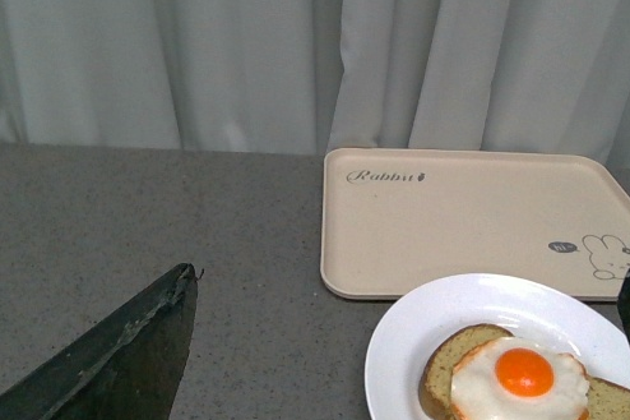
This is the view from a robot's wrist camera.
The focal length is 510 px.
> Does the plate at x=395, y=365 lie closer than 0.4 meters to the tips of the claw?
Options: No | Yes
Yes
